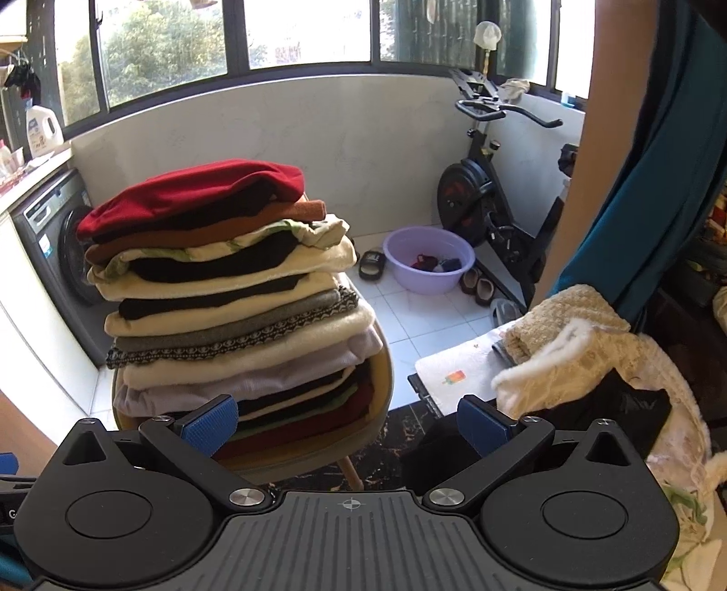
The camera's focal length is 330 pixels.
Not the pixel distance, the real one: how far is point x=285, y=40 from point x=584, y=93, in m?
1.534
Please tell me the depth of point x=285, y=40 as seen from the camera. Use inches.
50.7
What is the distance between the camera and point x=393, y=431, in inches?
43.4
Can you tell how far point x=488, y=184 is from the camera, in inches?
57.2
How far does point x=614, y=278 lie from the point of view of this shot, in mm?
636
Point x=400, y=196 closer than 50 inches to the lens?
no
